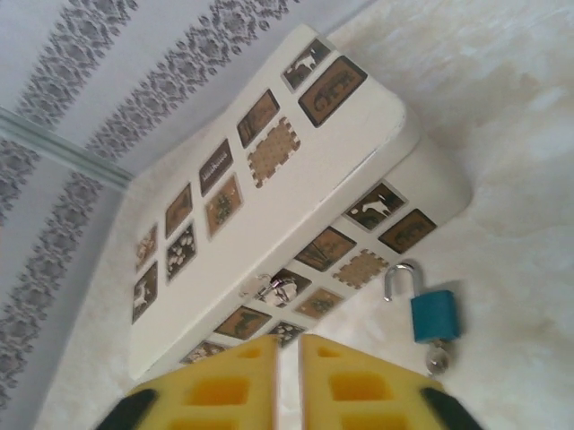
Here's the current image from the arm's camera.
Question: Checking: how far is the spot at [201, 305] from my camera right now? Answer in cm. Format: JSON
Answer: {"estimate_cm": 20.7}

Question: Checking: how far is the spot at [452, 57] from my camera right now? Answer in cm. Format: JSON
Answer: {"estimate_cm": 26.4}

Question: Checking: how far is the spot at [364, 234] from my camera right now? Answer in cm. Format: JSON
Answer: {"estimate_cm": 20.0}

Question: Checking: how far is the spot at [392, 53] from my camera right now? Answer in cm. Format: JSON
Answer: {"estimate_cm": 31.7}

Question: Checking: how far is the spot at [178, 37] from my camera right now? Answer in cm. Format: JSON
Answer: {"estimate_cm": 49.8}

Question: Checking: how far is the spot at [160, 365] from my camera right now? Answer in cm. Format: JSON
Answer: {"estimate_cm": 22.4}

